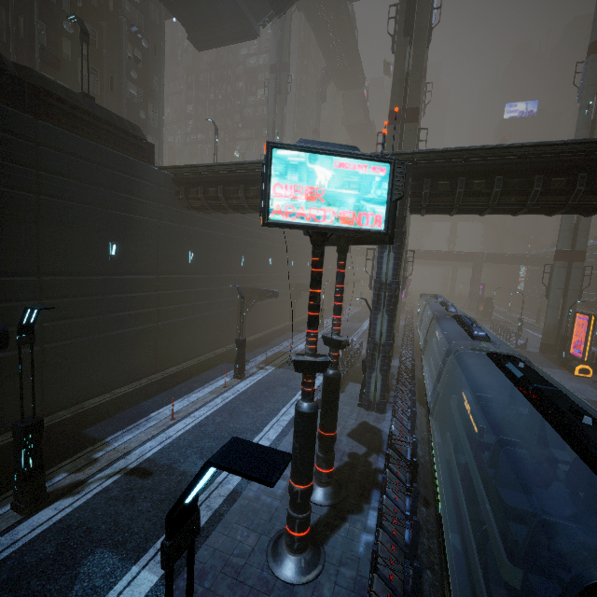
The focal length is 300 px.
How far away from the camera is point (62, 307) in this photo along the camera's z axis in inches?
501

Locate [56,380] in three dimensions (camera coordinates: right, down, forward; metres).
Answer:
(-10.55, 3.56, 13.02)

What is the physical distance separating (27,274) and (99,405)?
6452mm

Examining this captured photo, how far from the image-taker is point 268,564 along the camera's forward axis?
23.2 feet

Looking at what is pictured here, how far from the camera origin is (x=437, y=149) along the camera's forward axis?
1194 cm

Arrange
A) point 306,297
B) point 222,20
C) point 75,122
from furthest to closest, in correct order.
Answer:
point 306,297 > point 222,20 > point 75,122

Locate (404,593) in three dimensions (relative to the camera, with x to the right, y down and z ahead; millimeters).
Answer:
(2304, 6425, 6496)

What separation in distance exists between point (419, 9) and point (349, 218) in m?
25.7

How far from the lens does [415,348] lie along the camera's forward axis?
30641 millimetres

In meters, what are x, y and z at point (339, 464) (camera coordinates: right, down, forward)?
(1.48, 6.05, 10.91)

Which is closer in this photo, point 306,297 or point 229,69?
point 306,297

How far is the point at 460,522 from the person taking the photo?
7023 mm

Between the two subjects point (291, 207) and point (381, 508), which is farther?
point (381, 508)

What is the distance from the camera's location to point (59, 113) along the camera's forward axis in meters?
12.3

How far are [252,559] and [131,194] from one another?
16091mm

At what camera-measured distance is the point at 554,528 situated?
12.2 feet

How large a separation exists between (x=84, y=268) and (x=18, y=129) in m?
5.54

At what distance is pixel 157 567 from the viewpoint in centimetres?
686

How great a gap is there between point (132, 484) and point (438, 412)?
10.2m

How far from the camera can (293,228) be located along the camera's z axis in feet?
19.2

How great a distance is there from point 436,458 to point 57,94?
19478 millimetres

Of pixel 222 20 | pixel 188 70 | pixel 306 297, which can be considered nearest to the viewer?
pixel 222 20

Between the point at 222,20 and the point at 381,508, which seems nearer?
the point at 381,508
